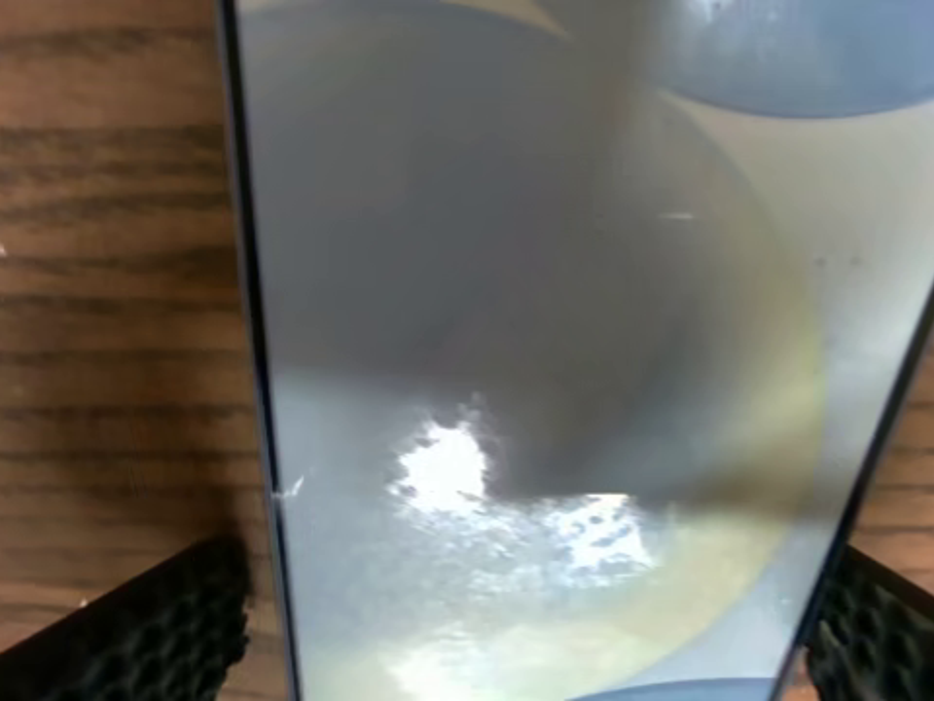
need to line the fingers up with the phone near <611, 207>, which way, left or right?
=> Right.
